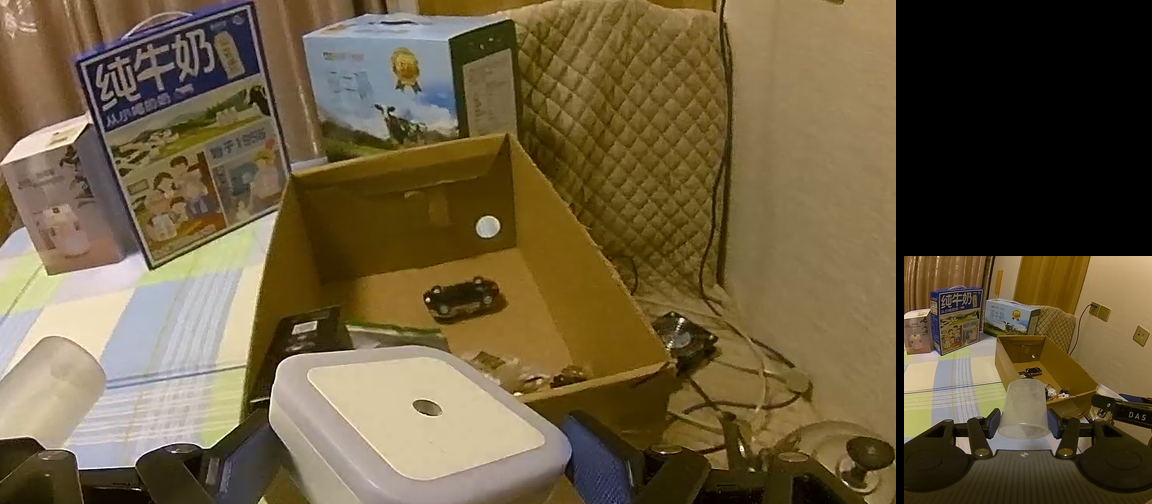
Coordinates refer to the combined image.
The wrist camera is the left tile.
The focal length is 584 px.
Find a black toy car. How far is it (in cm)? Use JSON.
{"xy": [462, 297], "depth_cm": 51.0}
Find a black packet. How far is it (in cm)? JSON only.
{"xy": [306, 329], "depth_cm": 36.2}
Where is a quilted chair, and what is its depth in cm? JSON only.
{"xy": [624, 117], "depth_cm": 82.9}
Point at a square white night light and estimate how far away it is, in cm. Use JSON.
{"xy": [424, 434], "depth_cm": 11.3}
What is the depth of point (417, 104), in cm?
66.2
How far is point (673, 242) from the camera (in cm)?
92.7
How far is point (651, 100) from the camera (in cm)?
81.9
